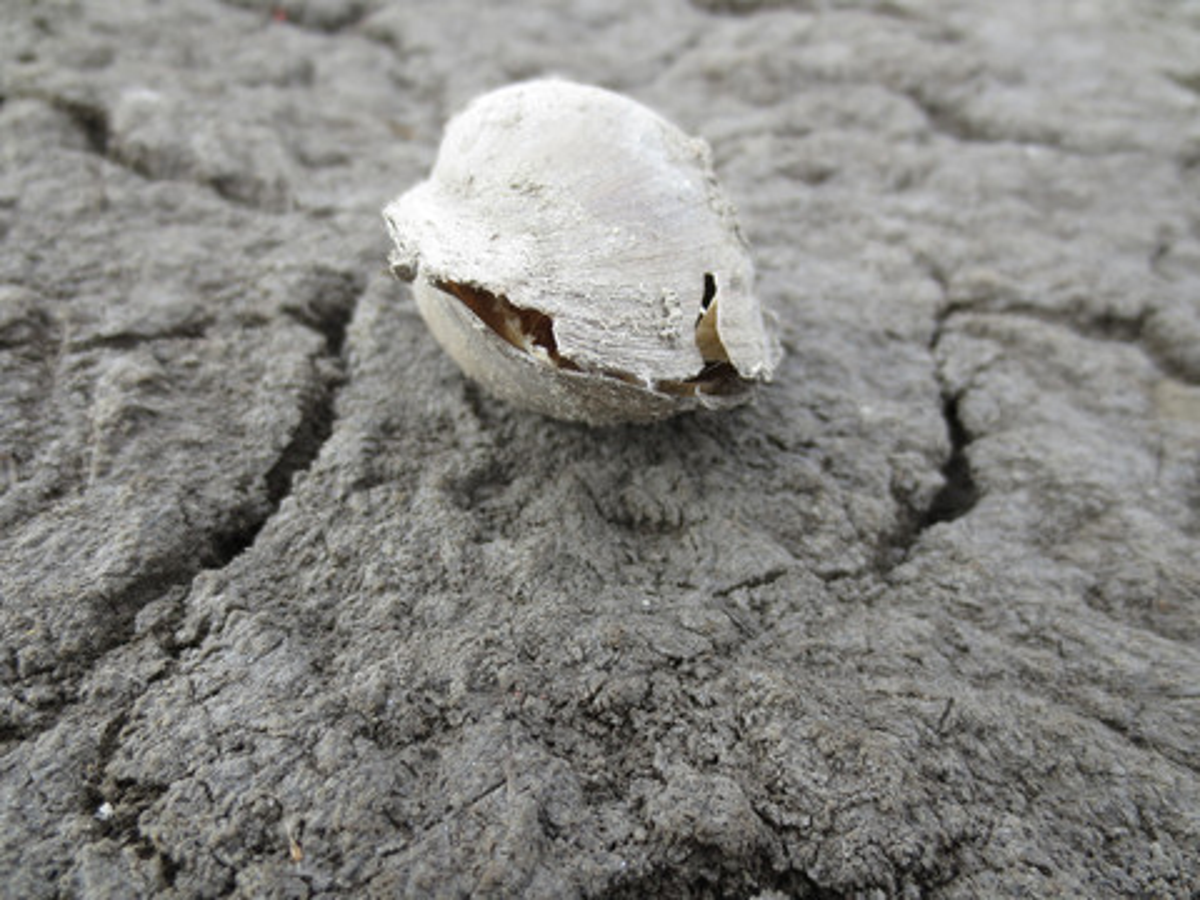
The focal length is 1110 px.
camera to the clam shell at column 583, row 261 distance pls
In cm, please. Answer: 11.3 centimeters
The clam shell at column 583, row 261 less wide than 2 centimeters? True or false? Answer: false
